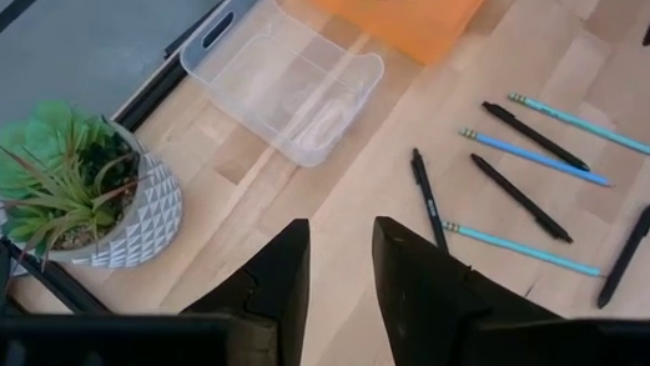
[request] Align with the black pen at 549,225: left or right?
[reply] right
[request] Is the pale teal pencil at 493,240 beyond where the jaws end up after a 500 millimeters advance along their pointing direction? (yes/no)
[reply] no
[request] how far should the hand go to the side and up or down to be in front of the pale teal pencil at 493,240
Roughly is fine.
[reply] right by 204 millimeters / down by 175 millimeters
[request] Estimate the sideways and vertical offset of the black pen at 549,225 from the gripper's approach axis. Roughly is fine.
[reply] right by 270 millimeters / down by 161 millimeters
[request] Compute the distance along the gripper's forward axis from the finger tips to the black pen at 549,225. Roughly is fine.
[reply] approximately 310 millimeters
